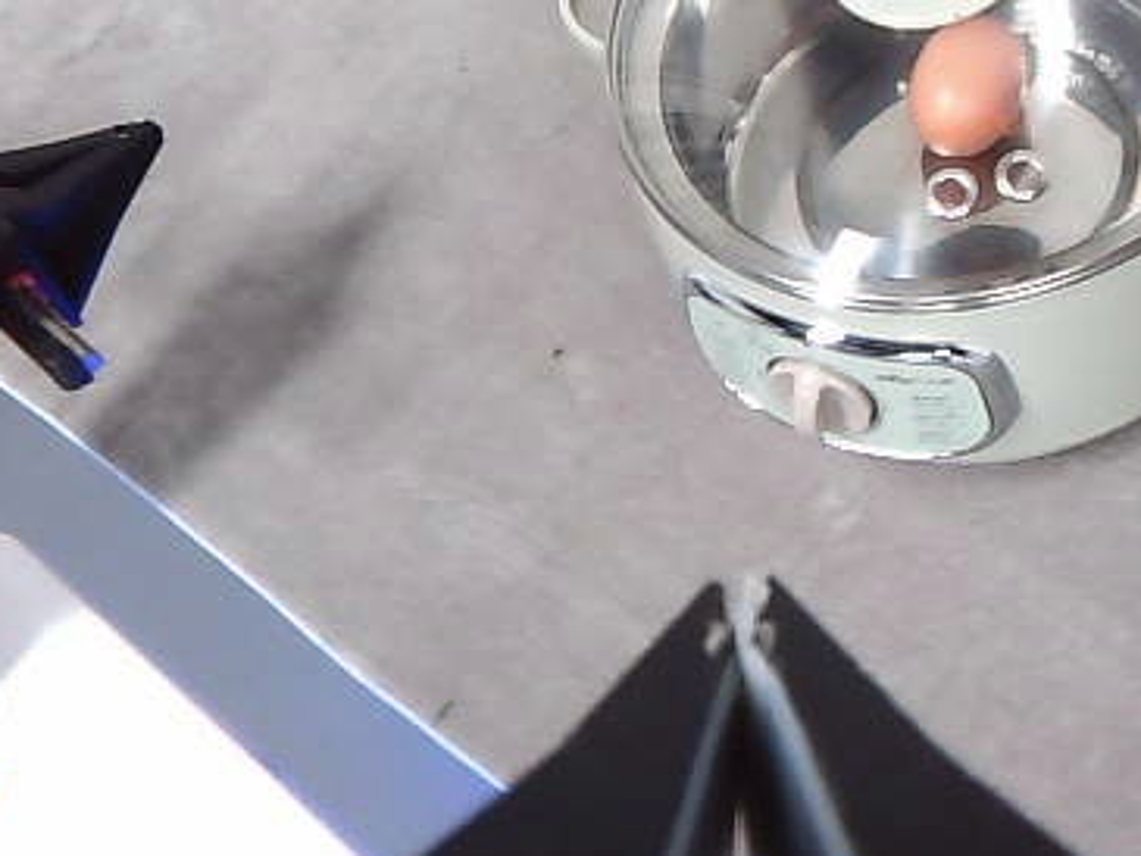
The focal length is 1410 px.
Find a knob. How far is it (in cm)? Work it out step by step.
Location: (820, 398)
Edges: (767, 381), (872, 423)
Apparent size = sqrt((872 - 767)^2 + (423 - 381)^2) = 113 px
Real size ≈ 3.8 cm
Distance from the camera = focal length * real size / apparent size = 1410 * 3.8 / 113 = 47.4 cm
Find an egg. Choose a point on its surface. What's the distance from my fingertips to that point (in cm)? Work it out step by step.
Where the fingertips would meet: at (742, 616), depth ≈ 13.4 cm
Egg: at (964, 85), depth ≈ 52.2 cm
Ahead = object depth - fingertip depth = 52.2 - 13.4 = 38.8 cm
Right of the fingertips ≈ 8.2 cm
Down from the fingertips ≈ -12.2 cm
Distance = sqrt(ahead^2 + right^2 + down^2) = sqrt(38.8^2 + 8.2^2 + (-12.2)^2) = 41.5 cm
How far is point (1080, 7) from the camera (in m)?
0.556
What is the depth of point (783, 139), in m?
0.593
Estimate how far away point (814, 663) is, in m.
0.111
